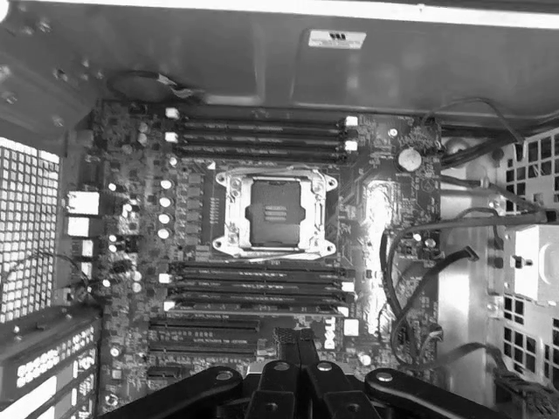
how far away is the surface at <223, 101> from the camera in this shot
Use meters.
~0.297 metres
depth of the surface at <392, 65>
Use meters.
~0.215 metres
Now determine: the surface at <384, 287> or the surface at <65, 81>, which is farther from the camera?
the surface at <384, 287>
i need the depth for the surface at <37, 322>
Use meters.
~0.235 metres
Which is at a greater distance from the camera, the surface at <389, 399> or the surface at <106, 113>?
the surface at <106, 113>
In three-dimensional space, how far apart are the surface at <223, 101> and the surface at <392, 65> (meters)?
~0.145 metres
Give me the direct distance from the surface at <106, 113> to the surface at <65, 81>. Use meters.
~0.085 metres
